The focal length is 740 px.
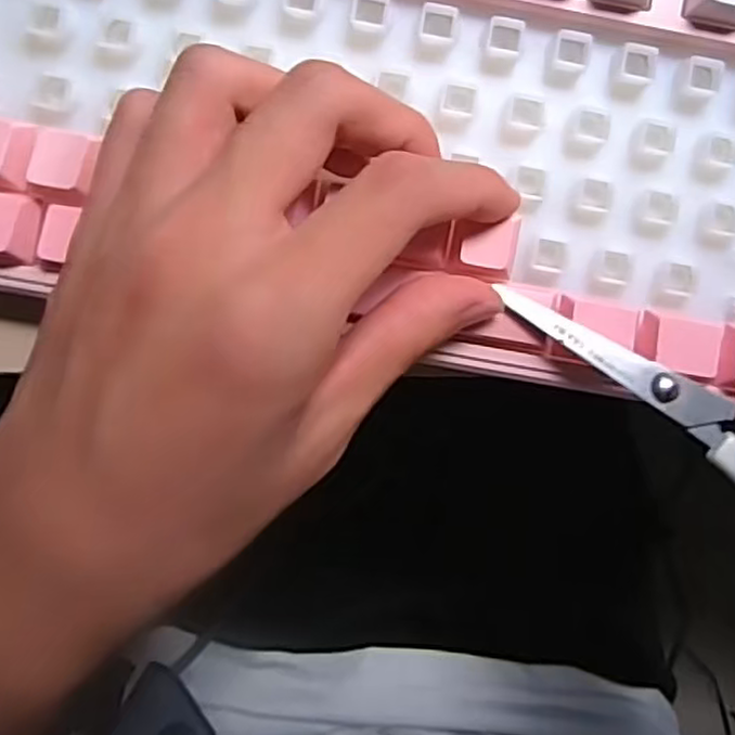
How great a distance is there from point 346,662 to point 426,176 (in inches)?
12.08

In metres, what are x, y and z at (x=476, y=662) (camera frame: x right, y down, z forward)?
(0.059, 0.140, 0.407)

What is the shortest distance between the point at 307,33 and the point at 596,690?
1.206 feet

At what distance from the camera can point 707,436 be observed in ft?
0.623

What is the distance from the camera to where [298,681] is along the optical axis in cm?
40.7

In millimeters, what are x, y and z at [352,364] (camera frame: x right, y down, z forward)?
(-2, -3, 177)

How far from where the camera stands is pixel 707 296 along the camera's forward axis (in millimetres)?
203

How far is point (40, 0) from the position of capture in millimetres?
197

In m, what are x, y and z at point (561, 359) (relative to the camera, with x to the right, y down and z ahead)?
(0.055, -0.004, 0.204)

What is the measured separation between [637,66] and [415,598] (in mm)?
338

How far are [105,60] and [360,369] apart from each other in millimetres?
113

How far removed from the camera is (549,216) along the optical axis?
0.662 ft

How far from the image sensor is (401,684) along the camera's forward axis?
39.9 cm

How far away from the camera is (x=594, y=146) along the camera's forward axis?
0.639ft

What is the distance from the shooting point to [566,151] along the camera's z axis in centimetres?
19.7

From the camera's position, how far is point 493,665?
0.410 meters

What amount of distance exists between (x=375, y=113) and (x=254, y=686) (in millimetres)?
321
